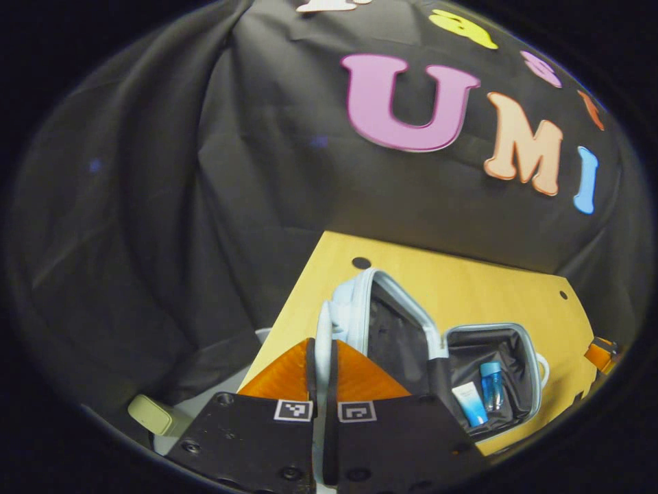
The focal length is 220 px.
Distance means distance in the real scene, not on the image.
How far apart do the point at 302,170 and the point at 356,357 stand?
0.565m

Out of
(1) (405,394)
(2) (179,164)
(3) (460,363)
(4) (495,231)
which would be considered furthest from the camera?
(4) (495,231)

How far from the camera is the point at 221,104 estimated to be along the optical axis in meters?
0.419

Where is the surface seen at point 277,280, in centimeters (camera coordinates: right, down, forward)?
(-20.3, 15.1, 83.4)

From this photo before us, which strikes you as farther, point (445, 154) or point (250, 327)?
point (250, 327)

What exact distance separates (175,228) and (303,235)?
1.347 feet

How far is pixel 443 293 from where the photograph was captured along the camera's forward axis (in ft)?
1.650

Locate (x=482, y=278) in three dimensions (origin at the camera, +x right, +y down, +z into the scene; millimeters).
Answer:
(477, 106, 553)

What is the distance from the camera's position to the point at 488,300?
0.473 metres

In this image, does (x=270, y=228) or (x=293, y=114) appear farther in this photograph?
(x=270, y=228)

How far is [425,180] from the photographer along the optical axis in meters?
0.511

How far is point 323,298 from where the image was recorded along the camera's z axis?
48.5 cm

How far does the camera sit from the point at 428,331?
1.078 ft

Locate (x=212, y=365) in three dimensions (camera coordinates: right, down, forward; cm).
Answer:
(-46.8, 53.9, 67.2)

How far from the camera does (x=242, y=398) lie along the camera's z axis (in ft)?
0.198

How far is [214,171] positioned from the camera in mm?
540

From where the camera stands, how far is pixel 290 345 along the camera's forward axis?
0.368 metres

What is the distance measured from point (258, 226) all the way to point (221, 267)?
20.4cm

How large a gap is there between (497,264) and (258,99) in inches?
37.47

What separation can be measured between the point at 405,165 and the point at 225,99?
526 millimetres

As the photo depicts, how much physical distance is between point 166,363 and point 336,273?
2.235 feet

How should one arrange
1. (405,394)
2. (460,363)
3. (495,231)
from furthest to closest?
(495,231), (460,363), (405,394)

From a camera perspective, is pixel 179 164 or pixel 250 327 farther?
pixel 250 327
